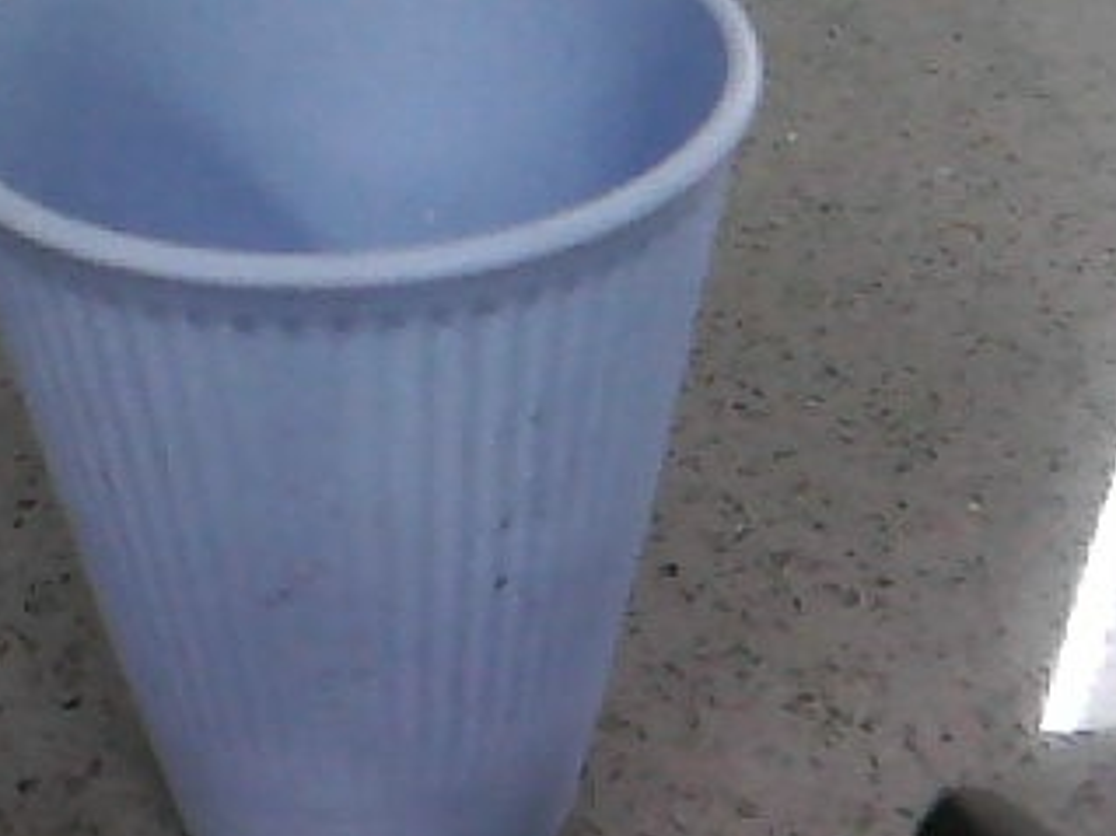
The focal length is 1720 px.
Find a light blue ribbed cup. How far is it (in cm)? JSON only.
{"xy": [341, 176], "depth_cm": 21.8}
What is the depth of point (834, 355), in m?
0.312
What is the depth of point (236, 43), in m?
0.206
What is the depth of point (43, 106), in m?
0.188
